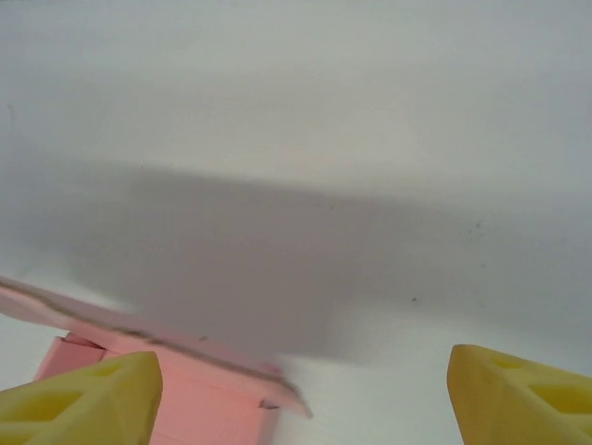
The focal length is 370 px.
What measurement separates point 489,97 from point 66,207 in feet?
1.298

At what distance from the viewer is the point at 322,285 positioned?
0.887 ft

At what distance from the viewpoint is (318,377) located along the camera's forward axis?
245 millimetres

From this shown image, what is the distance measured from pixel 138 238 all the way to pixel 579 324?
1.080 feet

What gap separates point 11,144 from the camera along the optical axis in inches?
16.04

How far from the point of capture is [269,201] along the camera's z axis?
30.9 centimetres

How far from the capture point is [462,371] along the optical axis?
0.086 m

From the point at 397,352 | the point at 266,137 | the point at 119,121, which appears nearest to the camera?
the point at 397,352

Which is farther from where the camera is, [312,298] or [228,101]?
[228,101]

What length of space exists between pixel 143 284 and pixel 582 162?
0.349 metres

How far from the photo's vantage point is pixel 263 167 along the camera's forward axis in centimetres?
32.5

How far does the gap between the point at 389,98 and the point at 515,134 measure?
10.7 cm

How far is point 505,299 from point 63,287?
1.130 ft

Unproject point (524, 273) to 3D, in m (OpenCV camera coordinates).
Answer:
(0.153, 0.034, 0.245)

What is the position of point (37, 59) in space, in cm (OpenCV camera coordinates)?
(-33.1, -20.9, 46.9)

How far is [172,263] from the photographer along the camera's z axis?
0.303 meters

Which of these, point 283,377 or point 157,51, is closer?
point 283,377

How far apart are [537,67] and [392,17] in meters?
0.145

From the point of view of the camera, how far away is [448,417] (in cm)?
22.0

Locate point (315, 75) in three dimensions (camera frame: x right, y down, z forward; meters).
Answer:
(0.019, -0.143, 0.360)

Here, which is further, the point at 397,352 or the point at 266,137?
the point at 266,137

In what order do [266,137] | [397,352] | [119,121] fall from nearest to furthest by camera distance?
[397,352], [266,137], [119,121]

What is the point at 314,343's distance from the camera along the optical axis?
0.254 meters
